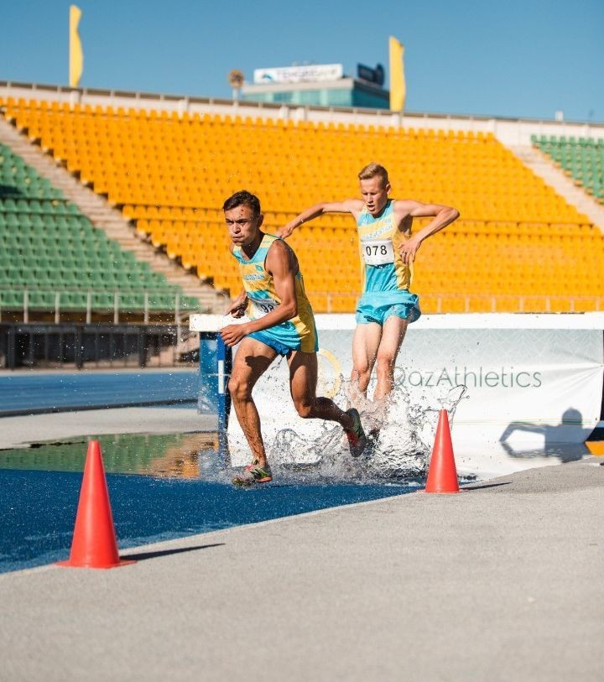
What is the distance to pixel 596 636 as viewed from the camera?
11.4ft

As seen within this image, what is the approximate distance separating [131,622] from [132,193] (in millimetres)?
28698

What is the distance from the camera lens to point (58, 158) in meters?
31.6

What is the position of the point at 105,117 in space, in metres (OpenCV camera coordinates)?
(-5.65, -6.40, 34.53)

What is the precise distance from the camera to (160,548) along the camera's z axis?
200 inches

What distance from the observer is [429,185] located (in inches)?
1390

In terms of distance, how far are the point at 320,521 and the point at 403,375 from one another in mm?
5218

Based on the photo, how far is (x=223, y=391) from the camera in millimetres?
10898

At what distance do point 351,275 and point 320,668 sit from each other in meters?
27.7

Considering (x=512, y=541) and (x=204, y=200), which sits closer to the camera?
(x=512, y=541)

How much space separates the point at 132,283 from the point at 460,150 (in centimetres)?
1396

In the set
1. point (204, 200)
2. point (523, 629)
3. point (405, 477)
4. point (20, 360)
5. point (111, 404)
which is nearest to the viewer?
point (523, 629)

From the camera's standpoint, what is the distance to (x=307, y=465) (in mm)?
8477

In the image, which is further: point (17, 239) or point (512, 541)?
point (17, 239)

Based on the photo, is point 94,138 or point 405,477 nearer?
point 405,477

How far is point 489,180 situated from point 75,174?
498 inches

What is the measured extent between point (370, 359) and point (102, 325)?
732 inches

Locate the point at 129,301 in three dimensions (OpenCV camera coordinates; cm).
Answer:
(-394, -90, 2753)

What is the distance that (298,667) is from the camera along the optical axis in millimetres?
3170

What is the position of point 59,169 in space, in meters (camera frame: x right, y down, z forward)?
(-6.38, -4.52, 31.59)

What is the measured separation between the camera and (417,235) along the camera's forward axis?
8.36 m

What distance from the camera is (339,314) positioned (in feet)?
34.8

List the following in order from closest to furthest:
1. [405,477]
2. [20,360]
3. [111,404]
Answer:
[405,477]
[111,404]
[20,360]
